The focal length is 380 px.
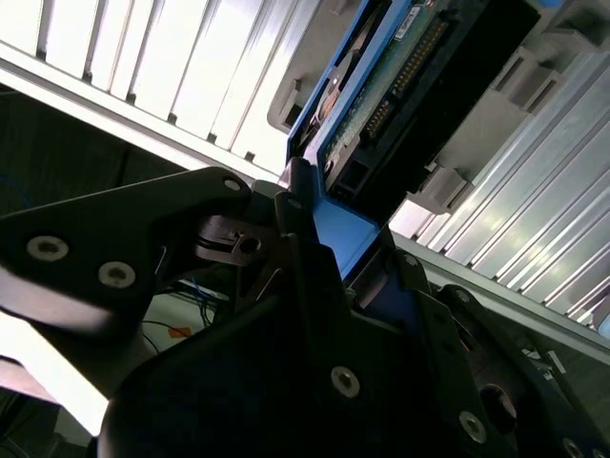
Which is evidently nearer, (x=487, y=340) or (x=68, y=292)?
(x=68, y=292)

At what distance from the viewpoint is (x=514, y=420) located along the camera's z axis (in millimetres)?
92

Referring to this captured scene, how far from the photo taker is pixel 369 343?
0.08 metres

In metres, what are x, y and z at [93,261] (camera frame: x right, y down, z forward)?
(-0.038, 0.006, 0.068)

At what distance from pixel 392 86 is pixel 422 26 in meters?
0.02

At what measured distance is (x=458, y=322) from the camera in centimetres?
11.4

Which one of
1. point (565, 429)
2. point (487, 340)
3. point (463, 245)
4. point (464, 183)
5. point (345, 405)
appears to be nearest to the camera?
point (345, 405)

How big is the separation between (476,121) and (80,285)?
1.176 feet

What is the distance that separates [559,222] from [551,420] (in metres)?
0.39

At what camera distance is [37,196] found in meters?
1.33

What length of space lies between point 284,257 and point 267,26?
0.926 feet

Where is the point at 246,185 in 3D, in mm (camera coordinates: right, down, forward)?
(-17, -12, 113)

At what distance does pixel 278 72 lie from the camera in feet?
1.09

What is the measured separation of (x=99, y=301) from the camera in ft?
0.20

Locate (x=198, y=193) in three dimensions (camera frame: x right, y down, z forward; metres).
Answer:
(-0.028, -0.009, 0.099)

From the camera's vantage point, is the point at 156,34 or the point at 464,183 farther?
the point at 464,183

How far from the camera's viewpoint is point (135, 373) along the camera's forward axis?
0.06m

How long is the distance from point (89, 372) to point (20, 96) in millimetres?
1438

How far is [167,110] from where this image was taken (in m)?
0.35

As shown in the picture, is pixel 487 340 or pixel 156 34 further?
pixel 156 34

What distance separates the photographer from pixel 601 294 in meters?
0.45

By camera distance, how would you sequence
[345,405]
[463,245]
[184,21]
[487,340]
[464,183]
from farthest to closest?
1. [463,245]
2. [464,183]
3. [184,21]
4. [487,340]
5. [345,405]

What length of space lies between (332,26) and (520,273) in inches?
13.61
